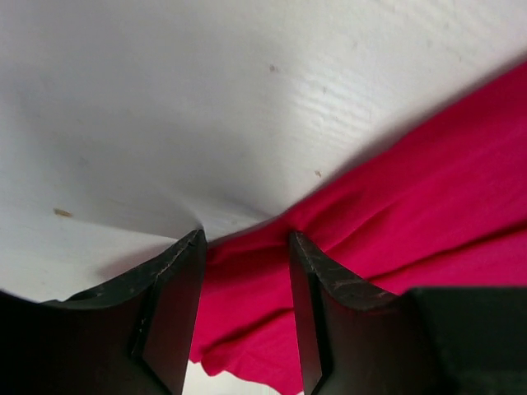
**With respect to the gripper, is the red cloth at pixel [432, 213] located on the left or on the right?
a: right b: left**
a

